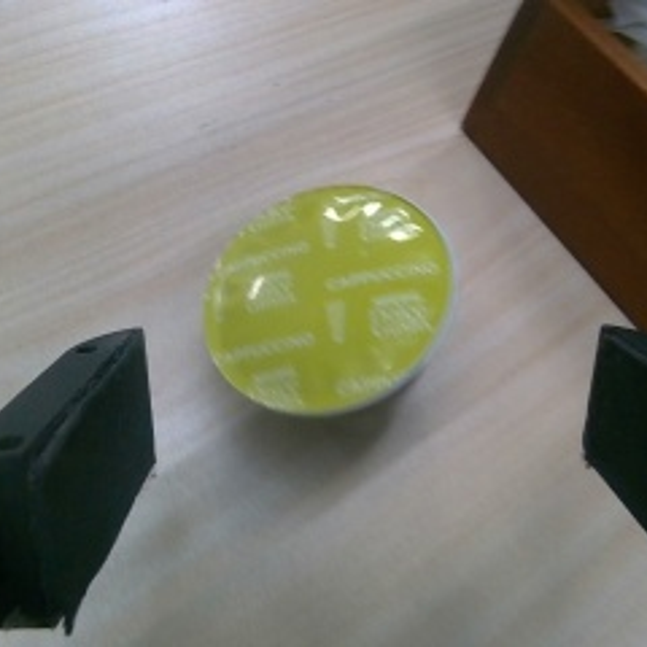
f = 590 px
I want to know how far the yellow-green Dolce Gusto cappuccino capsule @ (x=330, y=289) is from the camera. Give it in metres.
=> 0.121 metres.
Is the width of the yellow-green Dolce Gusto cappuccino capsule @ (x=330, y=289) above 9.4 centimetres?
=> Nope.
